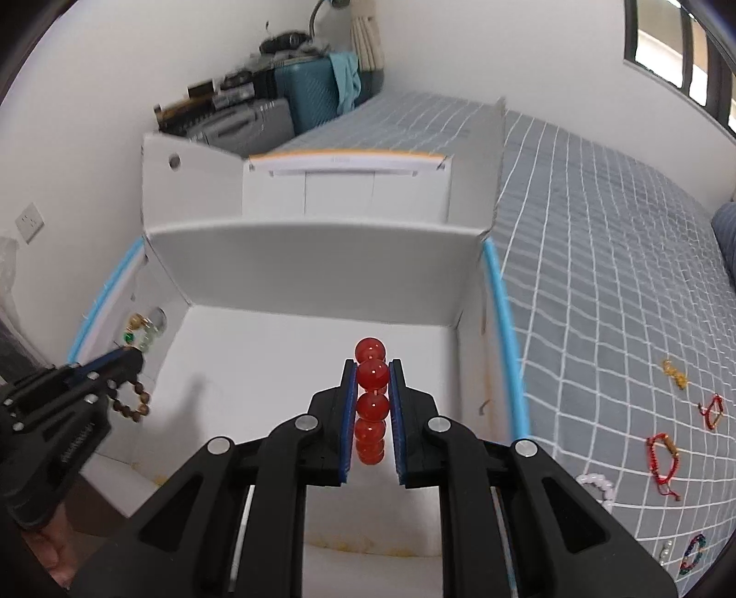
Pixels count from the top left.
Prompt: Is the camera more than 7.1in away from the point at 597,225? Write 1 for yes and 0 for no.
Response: 1

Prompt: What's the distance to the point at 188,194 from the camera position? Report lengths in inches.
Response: About 11.1in.

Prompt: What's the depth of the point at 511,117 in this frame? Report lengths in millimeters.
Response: Maybe 757mm.

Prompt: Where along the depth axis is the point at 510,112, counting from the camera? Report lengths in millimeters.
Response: Maybe 784mm.

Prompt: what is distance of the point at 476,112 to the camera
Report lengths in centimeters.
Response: 78.8cm.

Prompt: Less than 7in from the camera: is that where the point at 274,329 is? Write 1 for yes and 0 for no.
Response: 0

